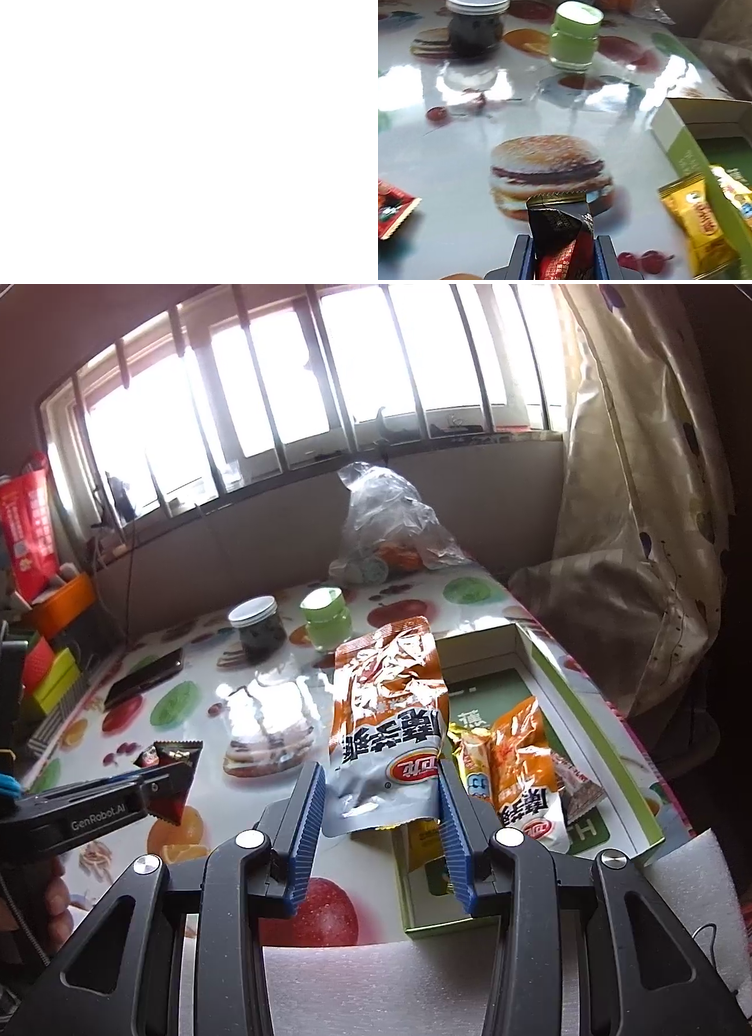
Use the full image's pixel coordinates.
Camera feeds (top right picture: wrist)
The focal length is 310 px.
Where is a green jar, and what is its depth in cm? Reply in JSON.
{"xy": [576, 36], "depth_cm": 30.0}
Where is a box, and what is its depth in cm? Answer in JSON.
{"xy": [728, 202], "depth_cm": 20.2}
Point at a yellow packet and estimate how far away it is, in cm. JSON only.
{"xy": [748, 216], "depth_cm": 19.4}
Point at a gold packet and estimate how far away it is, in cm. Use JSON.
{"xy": [698, 226], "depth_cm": 20.2}
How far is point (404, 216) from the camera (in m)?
0.174
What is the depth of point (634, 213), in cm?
22.5
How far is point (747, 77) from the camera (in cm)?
57.7
